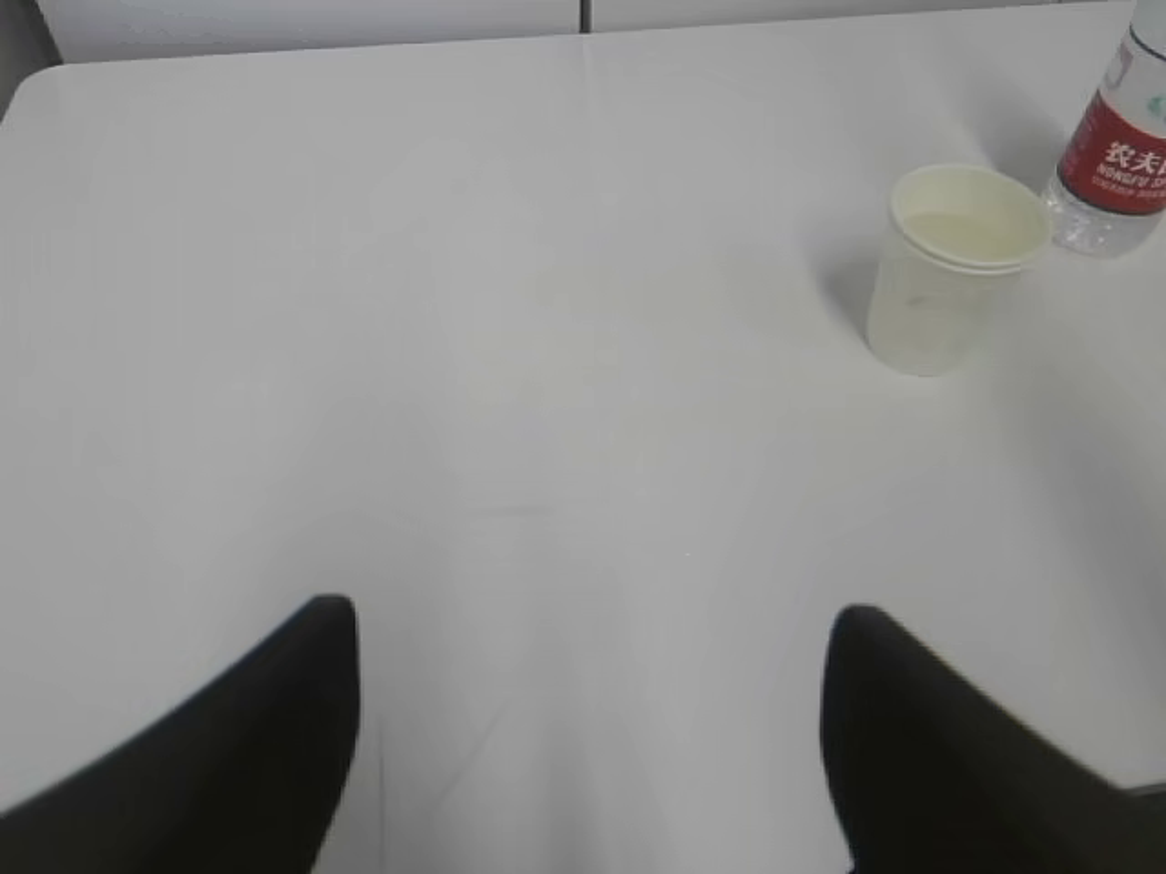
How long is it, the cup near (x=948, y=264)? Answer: 10.1cm
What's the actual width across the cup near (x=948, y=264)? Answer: 5.7cm
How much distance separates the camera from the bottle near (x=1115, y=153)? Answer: 46.1cm
